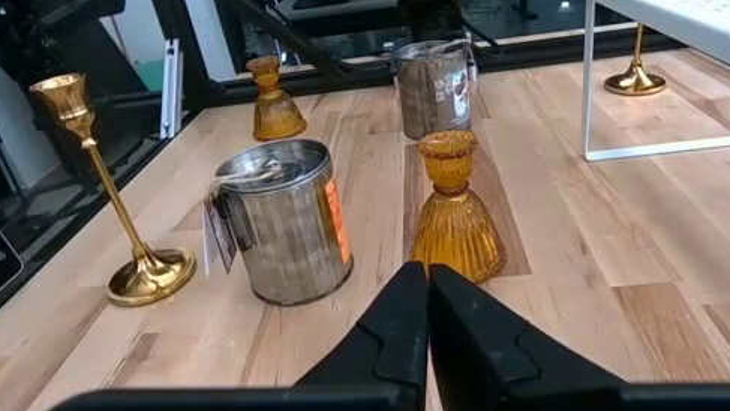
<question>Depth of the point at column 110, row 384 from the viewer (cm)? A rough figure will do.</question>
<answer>30</answer>
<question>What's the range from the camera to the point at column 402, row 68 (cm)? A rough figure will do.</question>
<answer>52</answer>
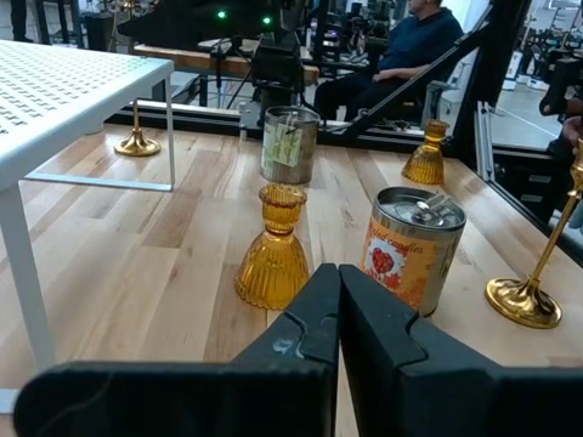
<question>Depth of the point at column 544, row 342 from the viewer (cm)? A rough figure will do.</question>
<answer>33</answer>
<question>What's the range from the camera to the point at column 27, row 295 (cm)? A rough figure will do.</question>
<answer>20</answer>
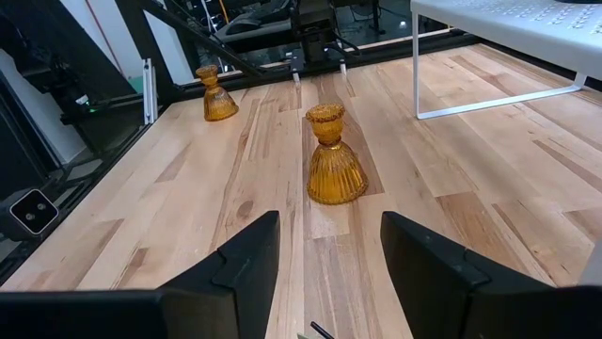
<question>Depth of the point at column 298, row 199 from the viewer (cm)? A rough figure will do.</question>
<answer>34</answer>
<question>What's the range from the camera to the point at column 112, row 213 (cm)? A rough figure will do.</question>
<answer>39</answer>
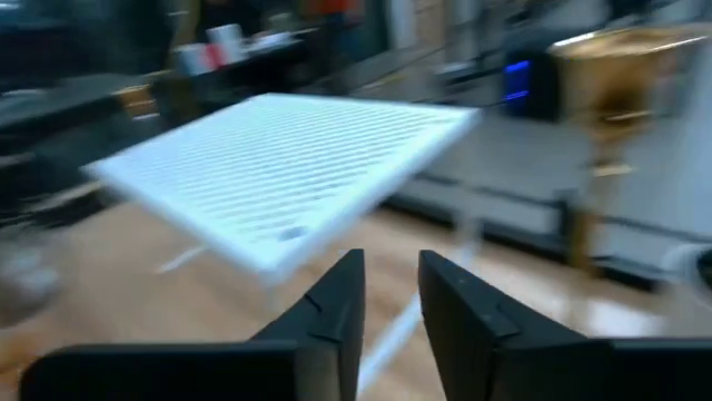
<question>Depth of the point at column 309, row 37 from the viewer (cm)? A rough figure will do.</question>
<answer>277</answer>
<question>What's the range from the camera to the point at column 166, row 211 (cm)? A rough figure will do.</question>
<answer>27</answer>
